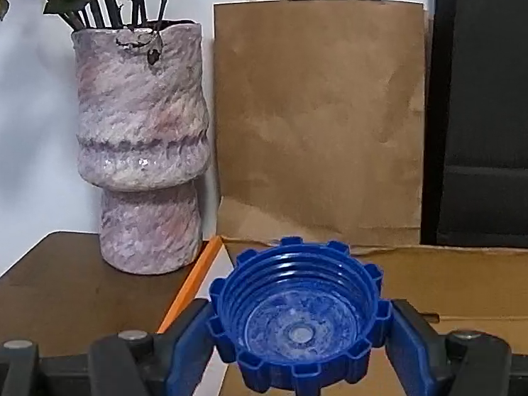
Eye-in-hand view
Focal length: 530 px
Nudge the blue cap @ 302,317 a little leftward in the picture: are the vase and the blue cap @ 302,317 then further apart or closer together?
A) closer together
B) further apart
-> A
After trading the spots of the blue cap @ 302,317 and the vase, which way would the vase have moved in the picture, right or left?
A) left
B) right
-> B
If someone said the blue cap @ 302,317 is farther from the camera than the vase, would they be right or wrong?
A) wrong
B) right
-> A
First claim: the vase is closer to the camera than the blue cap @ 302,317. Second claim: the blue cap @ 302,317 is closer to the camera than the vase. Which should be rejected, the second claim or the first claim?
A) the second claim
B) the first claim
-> B
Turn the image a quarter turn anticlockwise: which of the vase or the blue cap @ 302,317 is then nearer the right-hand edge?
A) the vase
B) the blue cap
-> B
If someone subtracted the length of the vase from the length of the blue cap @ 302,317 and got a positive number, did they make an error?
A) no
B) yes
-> B
